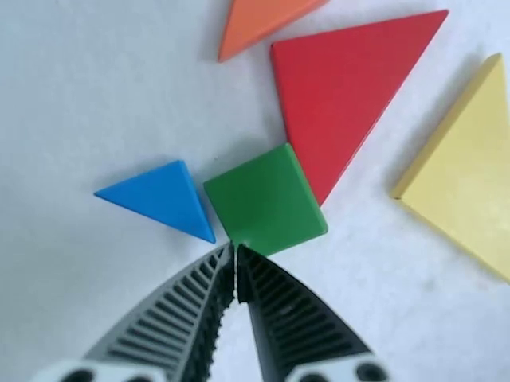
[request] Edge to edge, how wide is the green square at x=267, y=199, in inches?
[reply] 1.3
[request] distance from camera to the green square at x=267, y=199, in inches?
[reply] 5.0
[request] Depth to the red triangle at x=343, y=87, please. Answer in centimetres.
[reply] 12.8
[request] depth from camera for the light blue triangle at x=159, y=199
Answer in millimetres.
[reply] 128
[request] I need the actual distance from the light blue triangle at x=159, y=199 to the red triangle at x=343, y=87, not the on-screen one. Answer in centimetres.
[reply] 7.5
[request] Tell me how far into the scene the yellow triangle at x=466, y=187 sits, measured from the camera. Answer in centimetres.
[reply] 13.3
